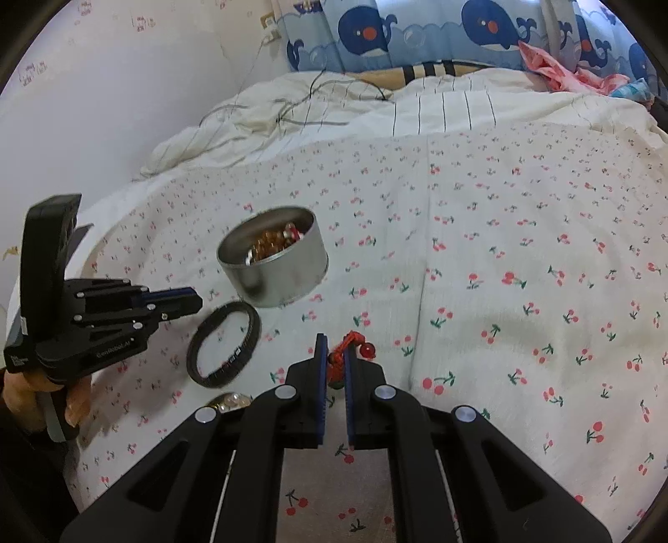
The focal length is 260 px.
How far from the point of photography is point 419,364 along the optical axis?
12.9 cm

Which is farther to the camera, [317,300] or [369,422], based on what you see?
[317,300]

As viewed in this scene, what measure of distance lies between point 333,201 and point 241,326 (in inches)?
7.66

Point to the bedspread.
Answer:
(521, 250)

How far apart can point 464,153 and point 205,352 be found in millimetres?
386

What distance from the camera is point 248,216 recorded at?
337 millimetres

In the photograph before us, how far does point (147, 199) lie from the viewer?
1.411 feet

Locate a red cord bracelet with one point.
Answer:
(336,361)

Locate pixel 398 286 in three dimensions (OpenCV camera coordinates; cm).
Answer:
(4.4, 0.4, 17.6)

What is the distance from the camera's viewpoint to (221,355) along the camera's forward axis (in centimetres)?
19.0

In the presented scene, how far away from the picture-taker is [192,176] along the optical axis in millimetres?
554

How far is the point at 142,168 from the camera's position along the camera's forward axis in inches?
22.83

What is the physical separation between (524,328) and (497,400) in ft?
0.159

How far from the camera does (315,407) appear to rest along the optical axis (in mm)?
74

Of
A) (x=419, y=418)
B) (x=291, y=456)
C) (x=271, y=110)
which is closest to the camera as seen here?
(x=419, y=418)

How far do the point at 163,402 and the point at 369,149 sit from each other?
463mm

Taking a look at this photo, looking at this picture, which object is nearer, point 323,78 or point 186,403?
point 186,403

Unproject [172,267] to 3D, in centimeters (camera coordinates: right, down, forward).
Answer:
(-24.2, -1.9, 32.7)

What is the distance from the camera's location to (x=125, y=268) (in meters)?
0.343

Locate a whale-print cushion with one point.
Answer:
(417, 33)
